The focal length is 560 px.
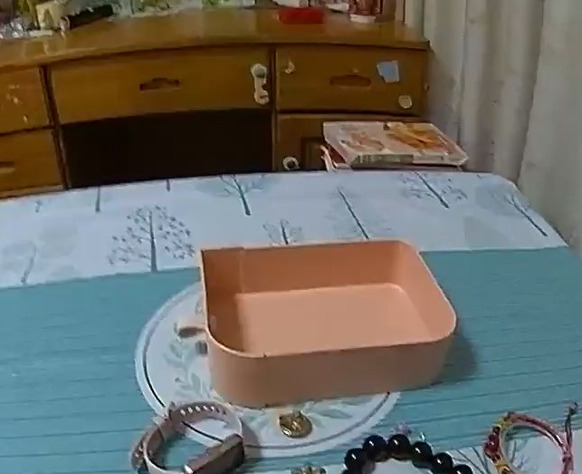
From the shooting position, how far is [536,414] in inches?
14.29

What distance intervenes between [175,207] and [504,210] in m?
0.38

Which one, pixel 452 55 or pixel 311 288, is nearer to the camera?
pixel 311 288

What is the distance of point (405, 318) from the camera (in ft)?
1.47

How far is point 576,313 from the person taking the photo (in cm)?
46.8

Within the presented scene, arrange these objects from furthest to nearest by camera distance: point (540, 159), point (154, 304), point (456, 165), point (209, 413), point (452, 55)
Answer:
point (452, 55)
point (456, 165)
point (540, 159)
point (154, 304)
point (209, 413)

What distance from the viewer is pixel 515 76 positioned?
885mm

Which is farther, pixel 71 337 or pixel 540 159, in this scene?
pixel 540 159

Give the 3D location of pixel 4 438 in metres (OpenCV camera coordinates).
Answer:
(-0.198, 0.133, 0.329)

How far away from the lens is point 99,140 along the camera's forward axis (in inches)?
55.71

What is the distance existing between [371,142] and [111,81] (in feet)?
1.89

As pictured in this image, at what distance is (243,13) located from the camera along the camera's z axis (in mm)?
1467

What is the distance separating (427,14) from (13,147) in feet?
3.33

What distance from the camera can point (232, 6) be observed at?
1.59 metres

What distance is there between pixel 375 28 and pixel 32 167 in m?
0.88

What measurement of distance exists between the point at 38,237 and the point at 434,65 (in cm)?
97.7

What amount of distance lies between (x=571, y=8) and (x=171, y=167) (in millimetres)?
1152

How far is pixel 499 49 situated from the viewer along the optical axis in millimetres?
1005

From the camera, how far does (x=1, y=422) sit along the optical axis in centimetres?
34.0

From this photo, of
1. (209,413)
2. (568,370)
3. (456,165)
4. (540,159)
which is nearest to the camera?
(209,413)

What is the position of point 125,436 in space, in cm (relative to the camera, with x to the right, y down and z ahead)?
(-10.8, 12.9, 33.7)

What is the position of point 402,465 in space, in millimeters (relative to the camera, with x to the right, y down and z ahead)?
(73, 139, 325)

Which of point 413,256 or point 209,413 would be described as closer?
point 209,413
